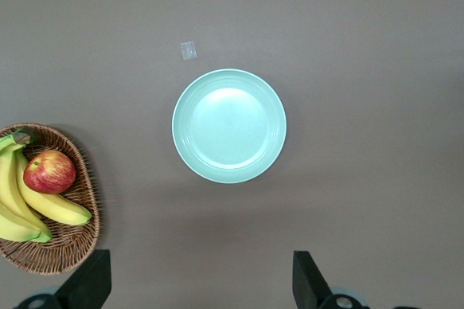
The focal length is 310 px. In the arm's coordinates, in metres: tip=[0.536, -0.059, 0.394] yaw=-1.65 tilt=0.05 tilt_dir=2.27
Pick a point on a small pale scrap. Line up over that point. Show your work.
Small pale scrap: pixel (189, 51)
Going straight down, the gripper lands at: (224, 148)
Offset right in the picture: about -0.060 m
Offset up in the picture: about 0.173 m
Picture right, in the arm's axes = (cos(yaw), sin(yaw)) = (cos(-1.65), sin(-1.65)) = (-0.079, -0.997)
Picture up, in the arm's axes = (-sin(yaw), cos(yaw)) = (0.997, -0.079)
Move = offset right * picture right + offset up * picture up = -0.060 * (-0.079, -0.997) + 0.173 * (0.997, -0.079) = (0.177, 0.046) m
New position = tip + move = (0.536, -0.059) + (0.177, 0.046) = (0.713, -0.013) m
Distance to move = sqrt(0.177^2 + 0.046^2) = 0.183 m
Lined up already (within 0.02 m)? 0.183 >= 0.02, so no
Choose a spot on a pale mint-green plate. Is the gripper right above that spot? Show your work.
Pale mint-green plate: pixel (229, 121)
Going straight down, the gripper lands at: (224, 148)
Offset right in the picture: about 0.010 m
Offset up in the picture: about 0.048 m
Picture right, in the arm's axes = (cos(yaw), sin(yaw)) = (cos(-1.65), sin(-1.65)) = (-0.079, -0.997)
Picture up, in the arm's axes = (-sin(yaw), cos(yaw)) = (0.997, -0.079)
Move = offset right * picture right + offset up * picture up = 0.010 * (-0.079, -0.997) + 0.048 * (0.997, -0.079) = (0.047, -0.014) m
New position = tip + move = (0.536, -0.059) + (0.047, -0.014) = (0.583, -0.073) m
Distance to move = sqrt(0.047^2 + (-0.014)^2) = 0.049 m
Lined up (within 0.02 m)? 0.049 >= 0.02, so no
